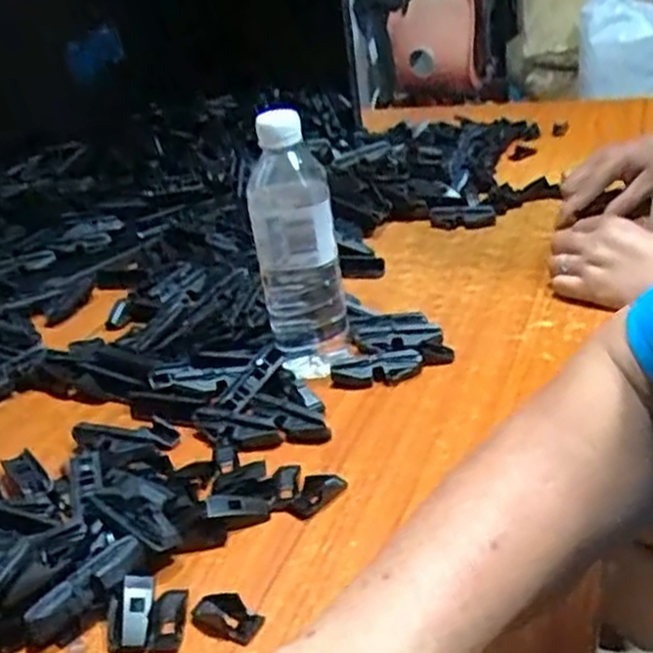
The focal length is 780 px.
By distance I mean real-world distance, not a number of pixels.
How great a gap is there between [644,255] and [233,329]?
1.210 ft

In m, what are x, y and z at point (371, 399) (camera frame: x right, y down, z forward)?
(0.036, 0.058, 0.614)

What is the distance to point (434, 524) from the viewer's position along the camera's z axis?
325 mm

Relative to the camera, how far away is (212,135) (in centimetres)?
120.9

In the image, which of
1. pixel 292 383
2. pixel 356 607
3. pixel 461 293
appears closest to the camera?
pixel 356 607

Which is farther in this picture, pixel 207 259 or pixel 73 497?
pixel 207 259

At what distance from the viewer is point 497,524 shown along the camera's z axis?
0.32 m

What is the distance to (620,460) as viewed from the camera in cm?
32.7

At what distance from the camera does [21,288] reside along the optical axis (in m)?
0.86

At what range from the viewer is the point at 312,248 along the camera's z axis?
601 mm

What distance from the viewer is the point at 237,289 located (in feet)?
2.48

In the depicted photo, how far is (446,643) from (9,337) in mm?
575

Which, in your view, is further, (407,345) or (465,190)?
(465,190)

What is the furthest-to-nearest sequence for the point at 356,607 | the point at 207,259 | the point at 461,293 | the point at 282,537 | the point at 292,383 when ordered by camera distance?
1. the point at 207,259
2. the point at 461,293
3. the point at 292,383
4. the point at 282,537
5. the point at 356,607

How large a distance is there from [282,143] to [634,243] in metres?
0.33

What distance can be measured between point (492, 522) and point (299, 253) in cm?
32.6

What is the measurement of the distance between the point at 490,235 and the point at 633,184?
162 millimetres

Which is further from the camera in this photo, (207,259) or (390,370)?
(207,259)

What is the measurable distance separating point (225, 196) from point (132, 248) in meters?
0.17

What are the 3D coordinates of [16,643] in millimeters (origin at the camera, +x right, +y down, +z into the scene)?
(-176, 180, 437)

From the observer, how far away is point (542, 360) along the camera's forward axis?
63.3 cm

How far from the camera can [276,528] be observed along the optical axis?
1.638 feet

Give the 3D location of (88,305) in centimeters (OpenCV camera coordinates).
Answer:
(-25.6, -2.2, 83.6)
